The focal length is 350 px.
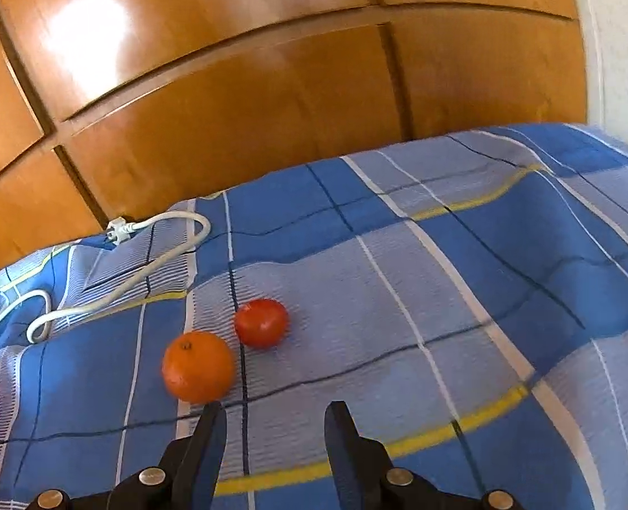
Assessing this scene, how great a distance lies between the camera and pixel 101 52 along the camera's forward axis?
275 mm

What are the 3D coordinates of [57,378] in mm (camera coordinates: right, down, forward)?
(-192, 86, 196)

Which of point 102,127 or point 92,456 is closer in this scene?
point 92,456

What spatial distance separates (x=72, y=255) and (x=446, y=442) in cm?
40.7

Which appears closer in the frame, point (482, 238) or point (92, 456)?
point (92, 456)

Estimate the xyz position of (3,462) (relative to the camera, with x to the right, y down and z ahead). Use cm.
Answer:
(-22.5, 14.1, 14.0)

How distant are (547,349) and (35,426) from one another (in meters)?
0.323

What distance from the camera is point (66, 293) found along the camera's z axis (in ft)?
1.006

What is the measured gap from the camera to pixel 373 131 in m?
0.398

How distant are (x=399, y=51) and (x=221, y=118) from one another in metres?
0.219

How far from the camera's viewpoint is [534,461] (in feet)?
0.317

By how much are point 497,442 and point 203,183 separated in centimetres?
37.6

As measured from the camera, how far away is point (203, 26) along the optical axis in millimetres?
293

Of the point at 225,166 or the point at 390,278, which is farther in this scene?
the point at 225,166

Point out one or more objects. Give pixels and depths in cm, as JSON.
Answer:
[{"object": "red tomato", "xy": [261, 322], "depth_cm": 18.3}, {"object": "blue checked cloth", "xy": [480, 347], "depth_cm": 15.5}]

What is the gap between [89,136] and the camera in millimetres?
319

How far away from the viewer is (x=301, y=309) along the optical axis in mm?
207

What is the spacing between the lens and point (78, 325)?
236 mm
